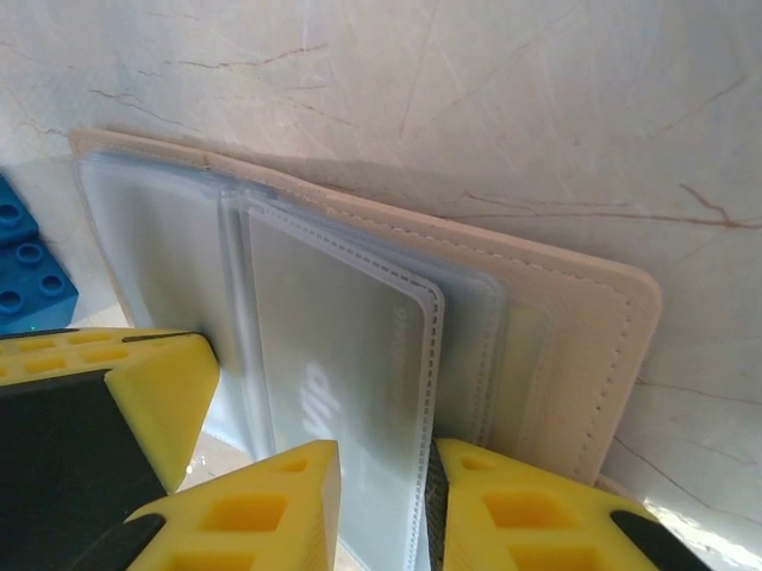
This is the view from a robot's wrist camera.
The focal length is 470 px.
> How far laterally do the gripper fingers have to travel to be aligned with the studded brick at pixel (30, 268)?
15.0 centimetres to the left
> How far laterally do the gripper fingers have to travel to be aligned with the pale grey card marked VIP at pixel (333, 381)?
1.1 centimetres to the left
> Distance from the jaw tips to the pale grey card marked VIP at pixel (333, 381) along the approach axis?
Approximately 2.2 centimetres
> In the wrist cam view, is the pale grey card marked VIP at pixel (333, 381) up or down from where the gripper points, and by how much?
0.3 centimetres up
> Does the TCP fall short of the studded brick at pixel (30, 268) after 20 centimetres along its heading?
No
